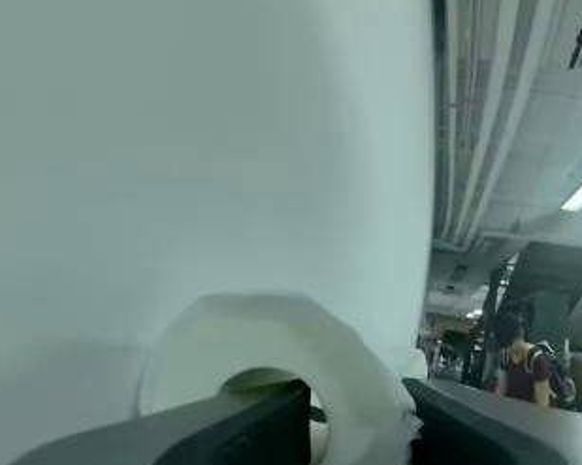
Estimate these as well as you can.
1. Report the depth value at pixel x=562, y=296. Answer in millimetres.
2686 mm
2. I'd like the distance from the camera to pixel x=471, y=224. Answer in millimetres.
3159 mm
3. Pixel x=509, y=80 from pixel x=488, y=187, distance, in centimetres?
127.2 cm
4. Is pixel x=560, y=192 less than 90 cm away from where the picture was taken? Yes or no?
no
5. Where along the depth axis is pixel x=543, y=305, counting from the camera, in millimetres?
2798 mm
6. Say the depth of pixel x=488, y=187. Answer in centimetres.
225.2 cm
